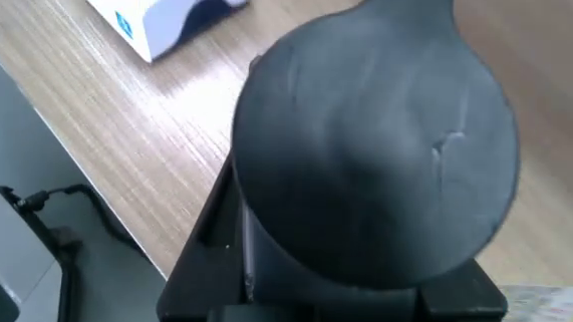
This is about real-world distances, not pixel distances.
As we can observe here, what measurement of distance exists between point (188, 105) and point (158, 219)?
0.085m

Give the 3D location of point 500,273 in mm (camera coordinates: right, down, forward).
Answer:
(158, 83, 243)

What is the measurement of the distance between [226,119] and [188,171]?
0.047 meters

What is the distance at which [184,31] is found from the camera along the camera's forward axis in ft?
0.782

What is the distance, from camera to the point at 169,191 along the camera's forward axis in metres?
0.223

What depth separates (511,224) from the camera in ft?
0.835

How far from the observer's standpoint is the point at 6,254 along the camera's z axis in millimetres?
624

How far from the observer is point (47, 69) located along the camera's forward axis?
23.5 cm

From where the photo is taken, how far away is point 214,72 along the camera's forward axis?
253 mm

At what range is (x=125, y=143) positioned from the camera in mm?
228

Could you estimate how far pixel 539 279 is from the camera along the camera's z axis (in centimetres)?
24.6

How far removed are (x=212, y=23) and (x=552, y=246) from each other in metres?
0.316

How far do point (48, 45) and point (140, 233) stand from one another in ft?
0.530

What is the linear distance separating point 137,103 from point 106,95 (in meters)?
0.023

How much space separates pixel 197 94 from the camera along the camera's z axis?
0.246 m

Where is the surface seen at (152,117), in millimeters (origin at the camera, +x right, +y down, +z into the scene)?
(-98, -32, 236)

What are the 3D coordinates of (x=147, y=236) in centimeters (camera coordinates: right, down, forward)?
(-9.2, 5.0, 21.2)

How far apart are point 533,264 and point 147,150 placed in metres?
0.298
